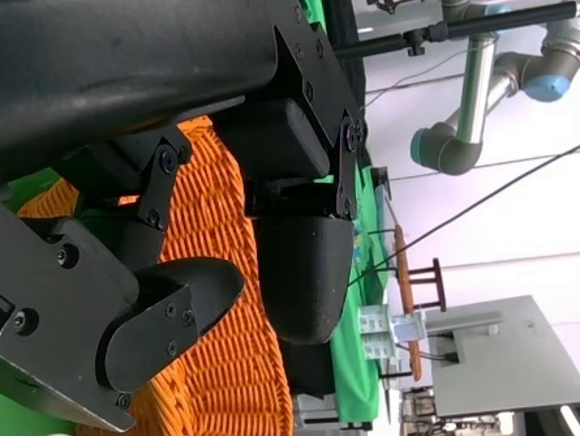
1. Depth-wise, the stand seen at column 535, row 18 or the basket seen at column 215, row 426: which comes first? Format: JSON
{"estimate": "basket"}
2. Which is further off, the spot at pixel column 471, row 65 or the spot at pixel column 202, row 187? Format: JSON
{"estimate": "spot at pixel column 471, row 65"}
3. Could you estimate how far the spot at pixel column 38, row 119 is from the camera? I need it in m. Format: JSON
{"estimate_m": 0.063}
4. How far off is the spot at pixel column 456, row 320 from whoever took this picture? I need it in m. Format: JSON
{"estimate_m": 1.567}
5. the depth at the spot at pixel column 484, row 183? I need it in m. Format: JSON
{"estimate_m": 2.029}
